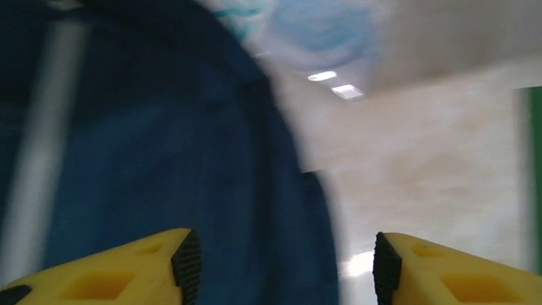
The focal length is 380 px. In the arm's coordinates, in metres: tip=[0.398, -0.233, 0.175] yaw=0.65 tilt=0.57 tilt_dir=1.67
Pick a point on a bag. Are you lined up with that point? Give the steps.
Bag: pixel (174, 137)
Where the gripper would land: (211, 171)
Offset right in the picture ≈ -0.023 m
Offset up in the picture ≈ 0.021 m
Picture right, in the arm's axes = (cos(yaw), sin(yaw)) = (cos(0.65), sin(0.65)) = (0.796, 0.605)
Picture up, in the arm's axes = (-sin(yaw), cos(yaw)) = (-0.605, 0.796)
Move = offset right × picture right + offset up × picture up = -0.023 × (0.796, 0.605) + 0.021 × (-0.605, 0.796) = (-0.031, 0.003) m
New position = tip + move = (0.398, -0.233) + (-0.031, 0.003) = (0.367, -0.230) m
Length of the move = √((-0.031)² + 0.003²) = 0.031 m
Lined up (within 0.02 m)? 0.031 ≥ 0.02, so no
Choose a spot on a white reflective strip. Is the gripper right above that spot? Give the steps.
White reflective strip: pixel (19, 253)
Where the gripper would land: (211, 171)
Offset right in the picture ≈ -0.104 m
Offset up in the picture ≈ -0.041 m
Picture right, in the arm's axes = (cos(yaw), sin(yaw)) = (cos(0.65), sin(0.65)) = (0.796, 0.605)
Picture up, in the arm's axes = (-sin(yaw), cos(yaw)) = (-0.605, 0.796)
Move = offset right × picture right + offset up × picture up = -0.104 × (0.796, 0.605) + (-0.041) × (-0.605, 0.796) = (-0.058, -0.096) m
New position = tip + move = (0.398, -0.233) + (-0.058, -0.096) = (0.340, -0.329) m
Length of the move = √((-0.058)² + (-0.096)²) = 0.112 m
Lined up (within 0.02 m)? 0.112 ≥ 0.02, so no
